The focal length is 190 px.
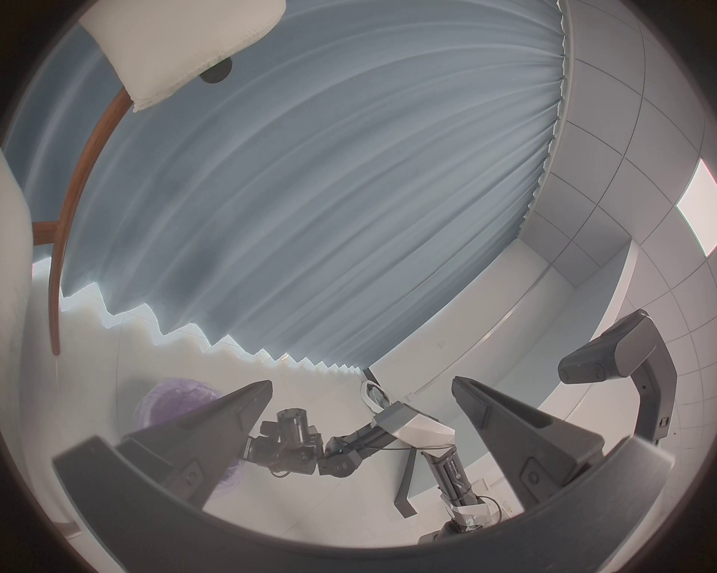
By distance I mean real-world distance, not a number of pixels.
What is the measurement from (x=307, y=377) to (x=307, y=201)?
110.9 centimetres

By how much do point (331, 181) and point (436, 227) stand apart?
659 mm

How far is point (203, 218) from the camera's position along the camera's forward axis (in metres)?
0.406

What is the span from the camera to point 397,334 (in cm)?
183.8

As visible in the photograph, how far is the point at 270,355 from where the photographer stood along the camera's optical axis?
95.6 centimetres

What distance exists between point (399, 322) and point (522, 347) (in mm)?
1497

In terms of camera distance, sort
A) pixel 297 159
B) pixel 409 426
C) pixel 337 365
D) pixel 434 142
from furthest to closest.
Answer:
pixel 337 365 > pixel 434 142 > pixel 297 159 > pixel 409 426

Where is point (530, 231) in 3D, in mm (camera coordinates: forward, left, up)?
(1824, -2093, 683)

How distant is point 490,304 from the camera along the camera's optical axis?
193.5 centimetres

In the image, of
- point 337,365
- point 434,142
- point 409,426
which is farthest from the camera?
point 337,365

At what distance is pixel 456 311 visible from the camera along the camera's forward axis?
80.63 inches

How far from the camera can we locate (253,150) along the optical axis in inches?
13.30

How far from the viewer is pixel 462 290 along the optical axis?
81.75 inches

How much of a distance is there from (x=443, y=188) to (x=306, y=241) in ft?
2.014

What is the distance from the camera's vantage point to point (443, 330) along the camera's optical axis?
2.034 meters

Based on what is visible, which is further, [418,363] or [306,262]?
[418,363]

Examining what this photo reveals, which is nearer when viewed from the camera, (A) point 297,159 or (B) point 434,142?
(A) point 297,159

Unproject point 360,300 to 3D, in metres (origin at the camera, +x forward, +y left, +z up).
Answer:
(1.017, -0.013, -0.069)

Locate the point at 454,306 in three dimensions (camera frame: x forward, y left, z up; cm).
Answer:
(206.6, -109.5, -22.1)

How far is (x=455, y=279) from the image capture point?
1.655 m

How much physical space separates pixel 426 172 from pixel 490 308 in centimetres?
190.5

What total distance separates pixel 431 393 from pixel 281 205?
7.215 ft

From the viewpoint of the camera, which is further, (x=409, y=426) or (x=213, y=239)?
(x=213, y=239)
